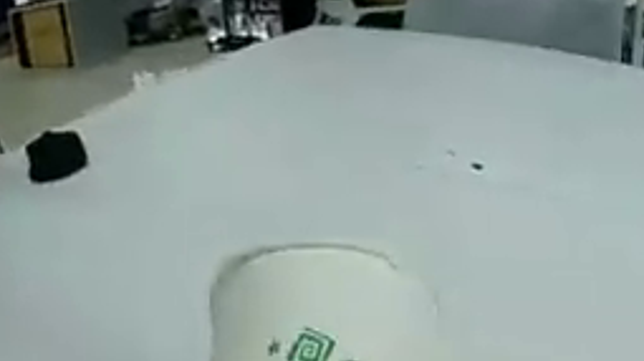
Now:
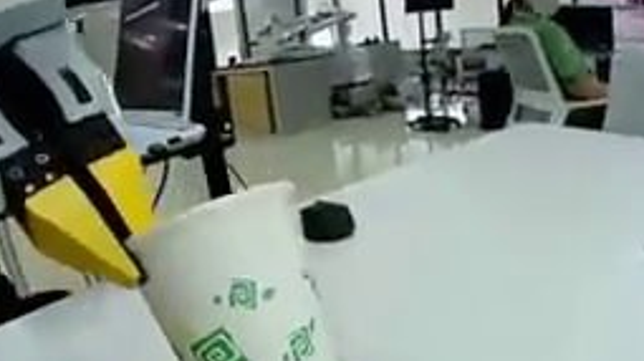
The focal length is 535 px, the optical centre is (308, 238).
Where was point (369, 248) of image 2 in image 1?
[106, 180]
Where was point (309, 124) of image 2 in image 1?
[106, 55]
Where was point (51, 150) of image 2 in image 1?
moved
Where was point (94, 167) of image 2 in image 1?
moved
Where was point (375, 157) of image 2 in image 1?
[174, 82]
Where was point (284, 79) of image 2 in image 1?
[79, 10]
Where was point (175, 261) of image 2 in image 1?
moved
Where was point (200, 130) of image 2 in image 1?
out of view
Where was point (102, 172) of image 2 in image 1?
moved
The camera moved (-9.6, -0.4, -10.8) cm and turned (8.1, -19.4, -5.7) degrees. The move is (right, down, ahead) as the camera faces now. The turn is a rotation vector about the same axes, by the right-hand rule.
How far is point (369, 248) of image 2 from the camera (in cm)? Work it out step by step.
In image 1: (106, 180)
Lens distortion: too large to triangulate
Depth ~ 63.0 cm
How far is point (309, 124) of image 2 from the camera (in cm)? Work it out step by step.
In image 1: (106, 55)
Lens distortion: too large to triangulate
Depth ~ 525.5 cm
